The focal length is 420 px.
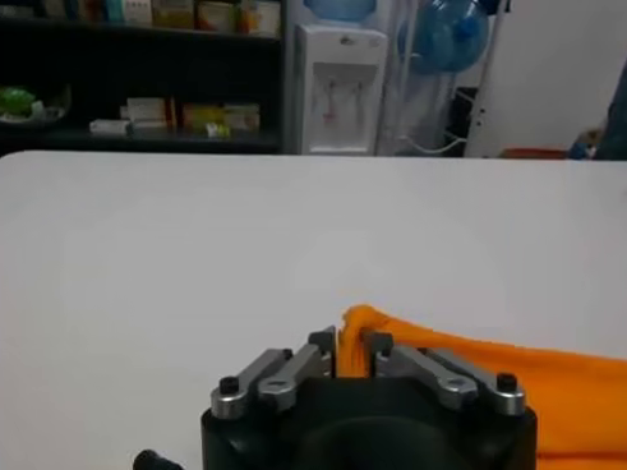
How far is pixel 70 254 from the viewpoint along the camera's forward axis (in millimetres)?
379

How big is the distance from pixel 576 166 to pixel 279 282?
0.567m

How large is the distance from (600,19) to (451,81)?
2.487ft

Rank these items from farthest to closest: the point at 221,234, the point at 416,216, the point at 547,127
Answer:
the point at 547,127
the point at 416,216
the point at 221,234

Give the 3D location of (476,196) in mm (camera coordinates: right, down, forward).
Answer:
(213, -51, 536)

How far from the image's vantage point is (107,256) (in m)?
0.380

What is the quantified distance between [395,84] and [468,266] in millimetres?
1687

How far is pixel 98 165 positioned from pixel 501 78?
1956mm

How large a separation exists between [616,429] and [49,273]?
16.81 inches

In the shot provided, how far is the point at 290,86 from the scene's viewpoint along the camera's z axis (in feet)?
5.630

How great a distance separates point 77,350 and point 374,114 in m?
1.498

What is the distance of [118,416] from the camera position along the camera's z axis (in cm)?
24.5

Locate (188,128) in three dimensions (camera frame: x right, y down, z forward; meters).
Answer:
(-0.510, -0.436, 1.746)

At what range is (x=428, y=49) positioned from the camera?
1494 millimetres

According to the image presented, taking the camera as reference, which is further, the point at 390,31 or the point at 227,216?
the point at 390,31

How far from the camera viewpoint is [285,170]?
0.570m

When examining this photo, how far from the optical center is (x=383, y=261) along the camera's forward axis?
397mm

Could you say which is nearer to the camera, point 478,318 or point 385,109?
point 478,318

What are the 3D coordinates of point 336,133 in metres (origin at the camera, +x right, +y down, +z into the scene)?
(0.092, -0.396, 1.644)

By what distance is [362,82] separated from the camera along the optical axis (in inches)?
60.67

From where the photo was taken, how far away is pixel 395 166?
0.609 metres

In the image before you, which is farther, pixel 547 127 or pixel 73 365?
pixel 547 127

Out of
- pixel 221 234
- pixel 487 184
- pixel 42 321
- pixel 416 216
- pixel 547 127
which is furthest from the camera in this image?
pixel 547 127
